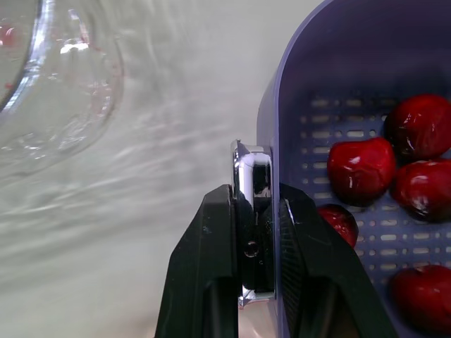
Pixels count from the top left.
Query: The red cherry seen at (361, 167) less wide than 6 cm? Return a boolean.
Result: True
